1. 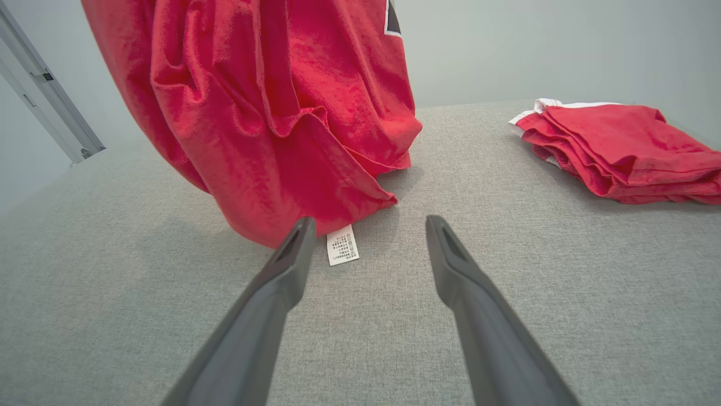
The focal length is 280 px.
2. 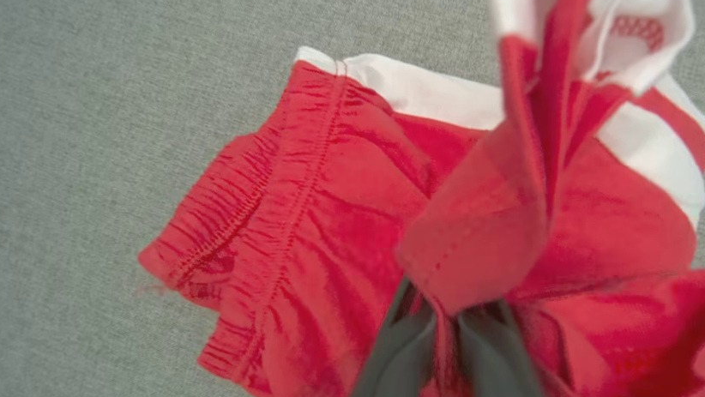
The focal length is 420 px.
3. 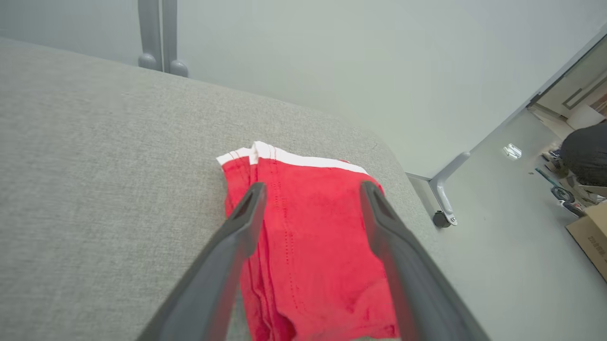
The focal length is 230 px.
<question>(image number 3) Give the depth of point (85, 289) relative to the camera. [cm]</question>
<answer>From the lens, point (85, 289) is about 13.3 centimetres away.</answer>
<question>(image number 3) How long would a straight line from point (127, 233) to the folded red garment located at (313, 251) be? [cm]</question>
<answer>The real-world distance between point (127, 233) and the folded red garment located at (313, 251) is approximately 13.1 centimetres.</answer>
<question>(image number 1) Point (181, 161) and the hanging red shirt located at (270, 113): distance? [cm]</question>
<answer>The vector from point (181, 161) to the hanging red shirt located at (270, 113) has a length of 6.3 centimetres.</answer>
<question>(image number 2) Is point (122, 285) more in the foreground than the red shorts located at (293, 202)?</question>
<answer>no</answer>
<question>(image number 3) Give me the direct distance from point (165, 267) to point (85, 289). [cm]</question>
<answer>The estimated distance from point (85, 289) to point (165, 267) is 4.4 centimetres.</answer>
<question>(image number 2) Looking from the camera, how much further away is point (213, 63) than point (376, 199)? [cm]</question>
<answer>The depth of point (213, 63) exceeds that of point (376, 199) by 6.7 centimetres.</answer>
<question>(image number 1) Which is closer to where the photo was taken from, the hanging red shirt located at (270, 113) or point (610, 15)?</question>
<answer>Comparing how far the hanging red shirt located at (270, 113) and point (610, 15) are from the camera, the nearer is the hanging red shirt located at (270, 113).</answer>
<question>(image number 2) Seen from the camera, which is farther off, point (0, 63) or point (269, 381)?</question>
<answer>Between point (0, 63) and point (269, 381), the one lying at greater depth is point (0, 63).</answer>
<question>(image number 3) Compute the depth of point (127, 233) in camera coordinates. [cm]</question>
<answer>From where the picture was taken, point (127, 233) is about 16.1 centimetres away.</answer>
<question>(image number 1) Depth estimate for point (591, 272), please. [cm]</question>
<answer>The distance between the lens and point (591, 272) is 20.4 centimetres.</answer>
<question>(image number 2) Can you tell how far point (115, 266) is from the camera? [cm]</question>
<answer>Point (115, 266) has a depth from the camera of 21.0 centimetres.</answer>
